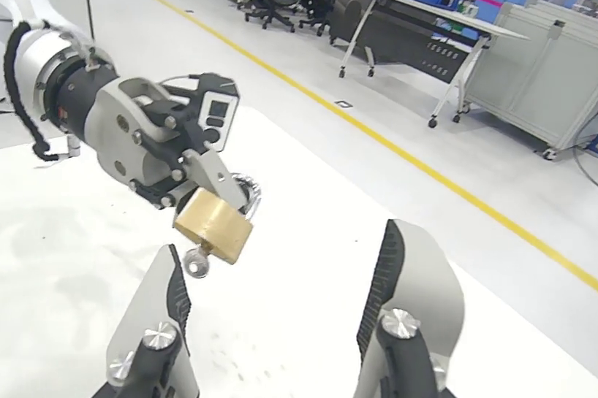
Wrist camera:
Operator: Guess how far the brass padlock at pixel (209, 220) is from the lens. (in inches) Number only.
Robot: 8.3
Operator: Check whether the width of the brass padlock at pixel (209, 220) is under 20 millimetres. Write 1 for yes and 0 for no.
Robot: 0
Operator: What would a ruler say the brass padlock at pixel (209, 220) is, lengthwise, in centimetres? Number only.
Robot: 4.5
